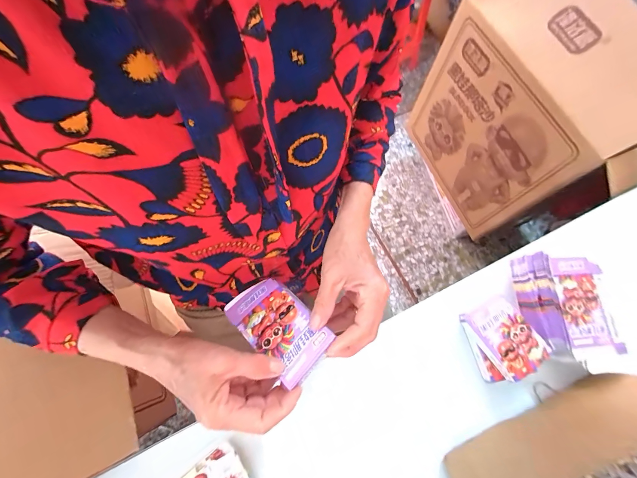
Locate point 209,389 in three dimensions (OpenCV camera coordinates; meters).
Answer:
(-0.093, 0.128, 0.239)

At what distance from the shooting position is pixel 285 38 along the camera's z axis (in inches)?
7.40

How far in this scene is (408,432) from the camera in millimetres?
393

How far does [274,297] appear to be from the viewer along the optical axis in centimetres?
31.7

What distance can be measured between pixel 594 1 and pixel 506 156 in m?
0.312

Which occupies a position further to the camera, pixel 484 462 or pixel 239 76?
pixel 484 462

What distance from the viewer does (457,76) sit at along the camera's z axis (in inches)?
31.30

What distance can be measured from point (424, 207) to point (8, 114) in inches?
47.33

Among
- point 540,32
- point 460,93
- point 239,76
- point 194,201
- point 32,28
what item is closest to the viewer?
point 32,28

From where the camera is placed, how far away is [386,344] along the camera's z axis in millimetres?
461

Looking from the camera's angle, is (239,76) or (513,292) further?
(513,292)

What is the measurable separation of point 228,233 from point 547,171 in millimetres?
731

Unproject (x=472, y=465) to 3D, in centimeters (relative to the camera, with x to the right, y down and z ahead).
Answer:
(16.5, 24.3, 30.1)

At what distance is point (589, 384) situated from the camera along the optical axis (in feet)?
1.163

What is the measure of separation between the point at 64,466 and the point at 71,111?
420mm

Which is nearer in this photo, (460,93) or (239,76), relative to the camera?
(239,76)

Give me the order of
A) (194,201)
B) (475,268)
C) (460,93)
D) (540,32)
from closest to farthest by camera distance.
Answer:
1. (194,201)
2. (540,32)
3. (460,93)
4. (475,268)

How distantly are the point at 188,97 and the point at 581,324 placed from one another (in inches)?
19.07

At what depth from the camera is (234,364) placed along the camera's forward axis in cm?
25.0

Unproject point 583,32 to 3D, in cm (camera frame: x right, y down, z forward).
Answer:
(50.9, -39.5, 53.9)

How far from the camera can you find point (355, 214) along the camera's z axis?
29.9 cm

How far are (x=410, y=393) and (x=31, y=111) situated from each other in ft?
1.620

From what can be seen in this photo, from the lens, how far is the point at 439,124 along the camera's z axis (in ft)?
3.048
